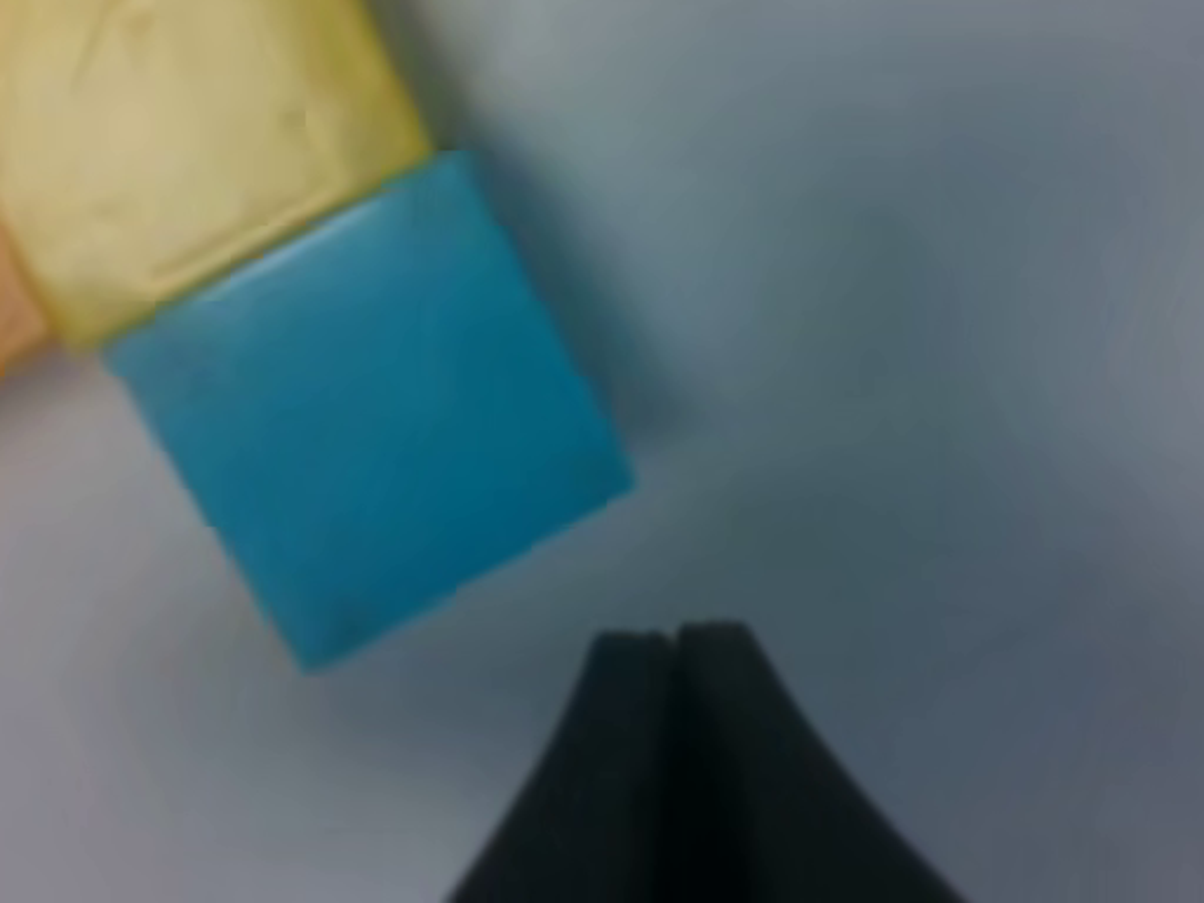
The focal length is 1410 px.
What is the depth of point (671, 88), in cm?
18.0
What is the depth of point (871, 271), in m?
0.19
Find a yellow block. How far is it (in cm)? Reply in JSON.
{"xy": [144, 45], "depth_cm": 13.6}
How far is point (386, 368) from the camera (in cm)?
14.4
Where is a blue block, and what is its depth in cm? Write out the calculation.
Position in the image: (368, 403)
Edge pixels: (202, 512), (547, 313)
Apparent size = √((547 - 202)² + (512 - 313)²) = 398 px
Real size ≈ 4.0 cm
Depth = focal length × real size / apparent size = 1410 × 4.0 / 398 = 14.2 cm
